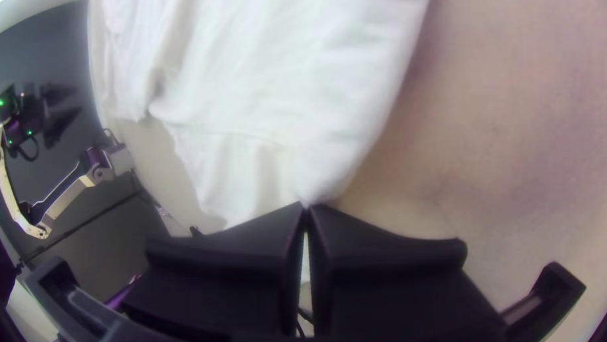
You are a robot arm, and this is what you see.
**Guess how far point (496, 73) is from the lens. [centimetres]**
6.0 cm.

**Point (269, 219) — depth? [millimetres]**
The camera is 75 mm from point (269, 219).

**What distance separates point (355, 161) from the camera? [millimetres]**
Approximately 107 mm.

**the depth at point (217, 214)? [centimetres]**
21.2 cm, roughly.

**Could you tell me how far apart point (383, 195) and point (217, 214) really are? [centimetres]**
About 16.1 cm apart.

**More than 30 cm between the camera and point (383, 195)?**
No.

